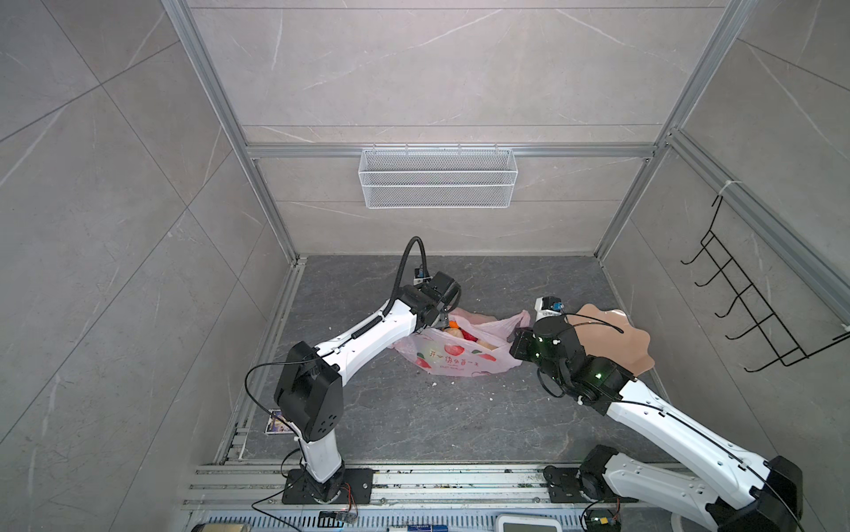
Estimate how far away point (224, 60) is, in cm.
77.5
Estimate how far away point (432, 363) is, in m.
0.892
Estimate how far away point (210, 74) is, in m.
0.780
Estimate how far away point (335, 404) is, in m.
0.479
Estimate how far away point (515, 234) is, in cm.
120.2
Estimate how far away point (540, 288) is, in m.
1.136
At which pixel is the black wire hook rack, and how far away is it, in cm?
(789, 352), 59.3 cm
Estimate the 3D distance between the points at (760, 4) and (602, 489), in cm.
106.7
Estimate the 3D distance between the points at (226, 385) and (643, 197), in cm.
137.9
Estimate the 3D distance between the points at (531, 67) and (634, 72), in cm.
25.8
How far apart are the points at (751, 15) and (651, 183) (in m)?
0.410
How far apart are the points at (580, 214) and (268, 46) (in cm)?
102.0
